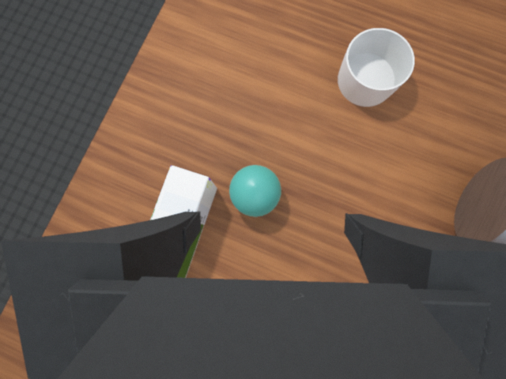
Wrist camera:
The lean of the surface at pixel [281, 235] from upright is 90°.
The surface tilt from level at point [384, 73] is 0°.
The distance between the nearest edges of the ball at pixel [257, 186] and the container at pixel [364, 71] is 9.5 centimetres.
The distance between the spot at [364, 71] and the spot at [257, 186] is 14.7 centimetres.
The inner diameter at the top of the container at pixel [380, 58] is 5.0 centimetres.
